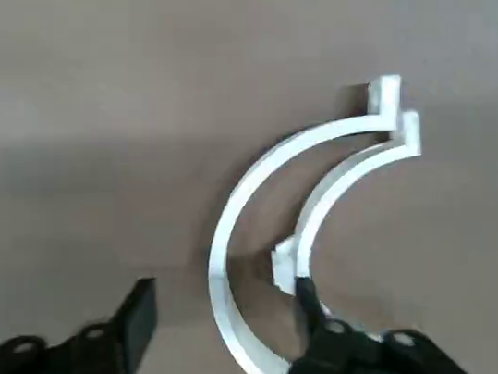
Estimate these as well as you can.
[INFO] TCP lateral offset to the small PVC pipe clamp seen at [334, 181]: Right 5.0 cm.
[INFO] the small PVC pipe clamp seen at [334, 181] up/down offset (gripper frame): Up 4.4 cm.
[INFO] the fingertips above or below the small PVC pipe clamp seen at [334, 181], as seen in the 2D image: Below.
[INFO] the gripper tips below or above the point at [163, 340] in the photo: Above.
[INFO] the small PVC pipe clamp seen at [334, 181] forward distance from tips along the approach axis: 1.8 cm.
